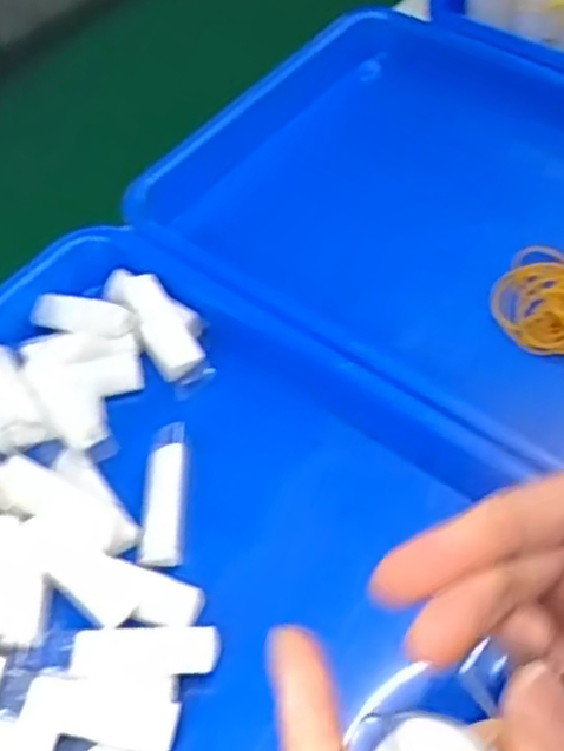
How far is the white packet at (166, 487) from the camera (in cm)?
37.8
